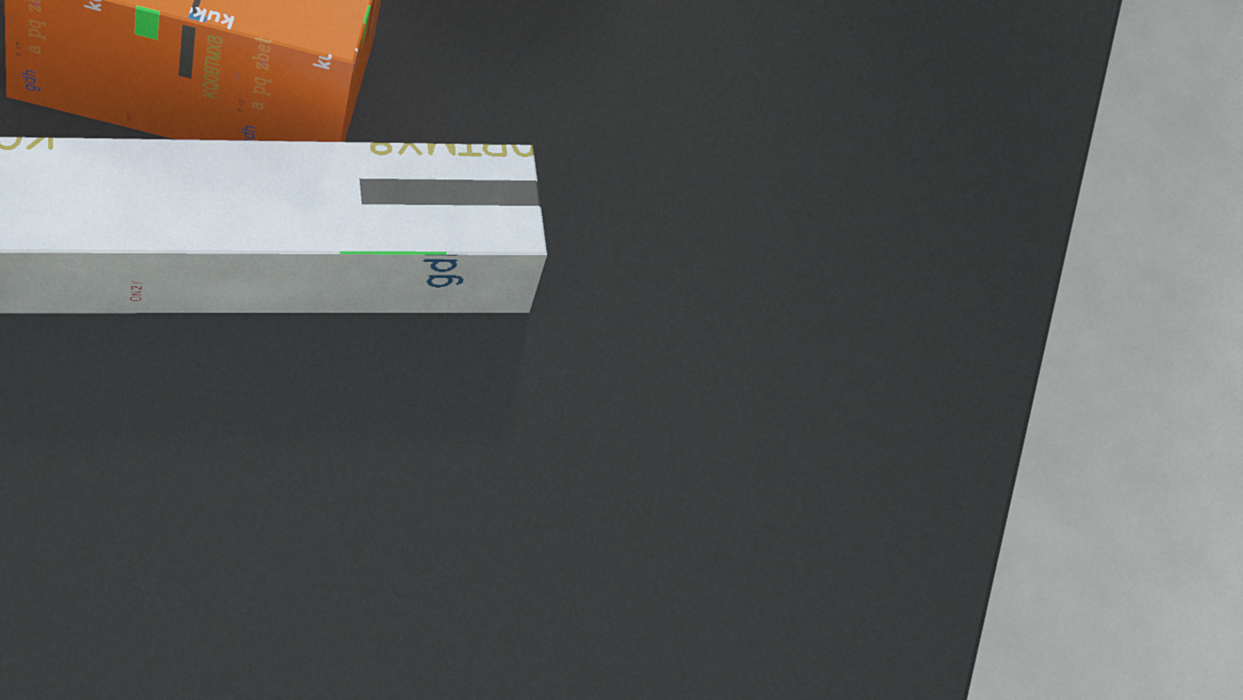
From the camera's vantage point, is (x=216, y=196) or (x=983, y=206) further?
(x=983, y=206)

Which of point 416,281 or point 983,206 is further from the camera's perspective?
point 983,206

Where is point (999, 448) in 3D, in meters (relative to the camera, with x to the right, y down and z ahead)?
(0.136, 0.035, 0.892)

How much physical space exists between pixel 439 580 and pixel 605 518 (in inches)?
2.48

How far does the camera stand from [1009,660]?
5.114 feet

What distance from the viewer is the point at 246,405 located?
84.0cm

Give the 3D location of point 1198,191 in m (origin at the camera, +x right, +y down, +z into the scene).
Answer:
(0.419, -0.115, 1.795)

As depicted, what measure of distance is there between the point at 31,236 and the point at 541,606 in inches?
8.16

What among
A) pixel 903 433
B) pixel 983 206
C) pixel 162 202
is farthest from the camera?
pixel 983 206

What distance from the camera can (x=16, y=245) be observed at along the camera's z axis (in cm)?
81.0

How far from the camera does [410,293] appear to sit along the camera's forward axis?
2.824 feet

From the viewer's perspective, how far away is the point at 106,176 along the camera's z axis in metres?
0.831

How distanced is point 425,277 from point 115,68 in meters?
0.131

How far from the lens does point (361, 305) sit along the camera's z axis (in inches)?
33.98

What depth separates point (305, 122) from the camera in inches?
34.25

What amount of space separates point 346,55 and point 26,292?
0.439ft

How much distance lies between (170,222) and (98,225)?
0.024 meters

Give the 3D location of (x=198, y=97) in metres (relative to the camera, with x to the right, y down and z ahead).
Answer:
(-0.148, -0.089, 0.868)

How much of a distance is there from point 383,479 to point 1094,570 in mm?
869

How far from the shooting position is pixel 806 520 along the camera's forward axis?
860mm

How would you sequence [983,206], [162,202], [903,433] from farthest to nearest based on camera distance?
[983,206] > [903,433] > [162,202]

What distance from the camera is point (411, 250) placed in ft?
2.755
